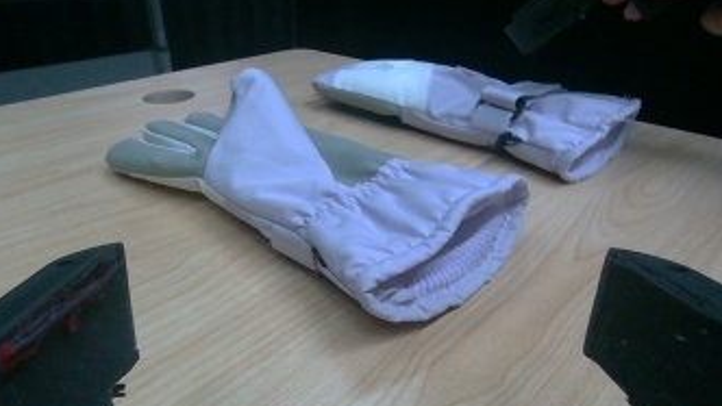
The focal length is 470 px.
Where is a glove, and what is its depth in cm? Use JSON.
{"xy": [557, 127], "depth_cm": 30.8}
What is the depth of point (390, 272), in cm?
16.9
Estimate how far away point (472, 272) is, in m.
0.21
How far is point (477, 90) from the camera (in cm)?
37.0
